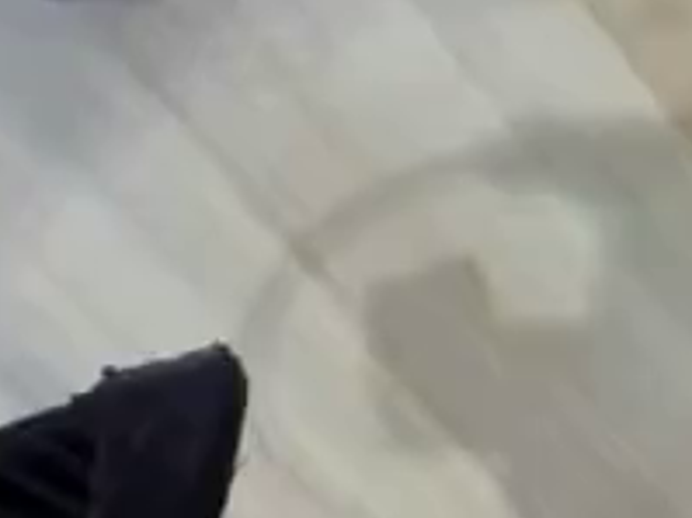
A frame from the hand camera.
From this vantage point, how far off is the spot at (558, 286)?

The spot at (558, 286) appears at a camera distance of 46.0 centimetres.

How far do you reckon the spot at (634, 252) is from the spot at (106, 57)?

From the spot at (634, 252) to the spot at (106, 57) it is 20.0 centimetres.

What distance separates the spot at (634, 252) from the camera?

The spot at (634, 252) sits 45.5 centimetres from the camera.

What distance separates the spot at (599, 363) from the spot at (133, 33)?

Straight-line distance, the spot at (599, 363) to the spot at (133, 33): 20.3 centimetres.

Is the spot at (106, 57) less than 20 centimetres out from the lens?

no

